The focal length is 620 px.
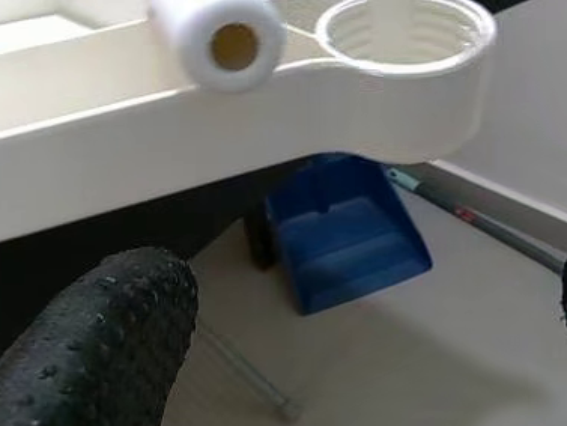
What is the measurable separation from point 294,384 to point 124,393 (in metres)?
0.89

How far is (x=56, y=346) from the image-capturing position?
70 mm

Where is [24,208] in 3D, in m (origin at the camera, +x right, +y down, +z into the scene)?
(-0.087, -0.002, 0.216)

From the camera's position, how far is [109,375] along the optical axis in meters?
0.07

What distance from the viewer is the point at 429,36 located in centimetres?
22.0

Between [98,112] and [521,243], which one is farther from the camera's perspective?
[521,243]

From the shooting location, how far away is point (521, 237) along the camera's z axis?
1063 millimetres

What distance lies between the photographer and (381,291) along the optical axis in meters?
1.03

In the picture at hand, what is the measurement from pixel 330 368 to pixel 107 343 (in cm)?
90.0

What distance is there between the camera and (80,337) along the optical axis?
7.1 centimetres

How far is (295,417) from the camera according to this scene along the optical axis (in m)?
0.90

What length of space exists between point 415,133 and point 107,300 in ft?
0.49

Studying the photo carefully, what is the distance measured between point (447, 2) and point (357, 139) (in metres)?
0.06

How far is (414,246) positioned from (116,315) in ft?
3.25

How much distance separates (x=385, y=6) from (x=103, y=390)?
18.5cm

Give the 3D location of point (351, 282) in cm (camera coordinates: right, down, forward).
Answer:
(11.1, 11.3, 100.4)

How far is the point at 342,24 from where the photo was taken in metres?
0.21

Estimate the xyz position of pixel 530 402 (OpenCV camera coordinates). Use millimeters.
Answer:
(355, 274, 859)

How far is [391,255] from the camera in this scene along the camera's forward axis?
103.1 centimetres

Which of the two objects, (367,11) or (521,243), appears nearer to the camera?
(367,11)
